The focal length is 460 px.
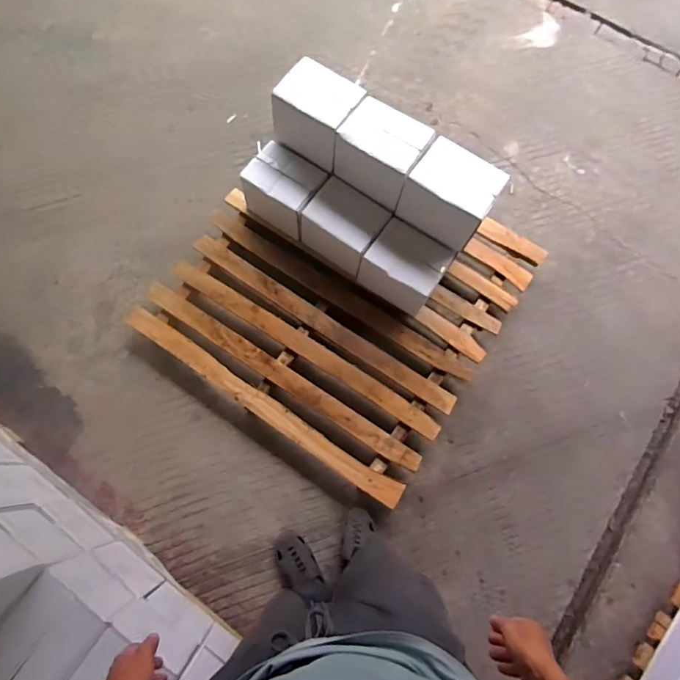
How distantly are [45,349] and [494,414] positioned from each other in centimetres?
152.1

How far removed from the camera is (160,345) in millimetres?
1443

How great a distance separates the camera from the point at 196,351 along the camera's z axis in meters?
1.447

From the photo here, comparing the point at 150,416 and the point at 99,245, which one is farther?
the point at 99,245

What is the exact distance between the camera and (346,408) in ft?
4.698

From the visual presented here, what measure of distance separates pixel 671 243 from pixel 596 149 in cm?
47.7

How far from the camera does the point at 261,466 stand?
1.458 meters

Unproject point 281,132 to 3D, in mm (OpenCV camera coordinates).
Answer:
(-181, -629, 1393)

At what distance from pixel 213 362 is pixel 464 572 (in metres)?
1.016

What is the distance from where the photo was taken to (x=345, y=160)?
135.7 cm

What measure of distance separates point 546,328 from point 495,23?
4.724ft

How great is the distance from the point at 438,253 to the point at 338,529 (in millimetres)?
893

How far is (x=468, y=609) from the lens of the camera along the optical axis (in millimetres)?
1390

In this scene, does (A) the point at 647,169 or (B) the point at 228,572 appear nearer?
(B) the point at 228,572

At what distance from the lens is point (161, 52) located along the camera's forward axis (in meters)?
1.878

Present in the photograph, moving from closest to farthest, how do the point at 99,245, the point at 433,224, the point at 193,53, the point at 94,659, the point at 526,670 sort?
the point at 526,670 → the point at 94,659 → the point at 433,224 → the point at 99,245 → the point at 193,53

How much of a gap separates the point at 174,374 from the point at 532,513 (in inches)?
48.70

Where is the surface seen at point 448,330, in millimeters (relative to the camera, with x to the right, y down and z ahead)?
(355, -30, 1530)

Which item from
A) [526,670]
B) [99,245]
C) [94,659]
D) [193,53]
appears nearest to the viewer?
[526,670]

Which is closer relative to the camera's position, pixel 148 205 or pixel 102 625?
pixel 102 625

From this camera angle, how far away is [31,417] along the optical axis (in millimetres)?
1461

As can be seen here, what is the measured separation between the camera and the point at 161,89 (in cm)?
179.5

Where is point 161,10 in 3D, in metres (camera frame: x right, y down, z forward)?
(-0.788, -1.448, 2.001)
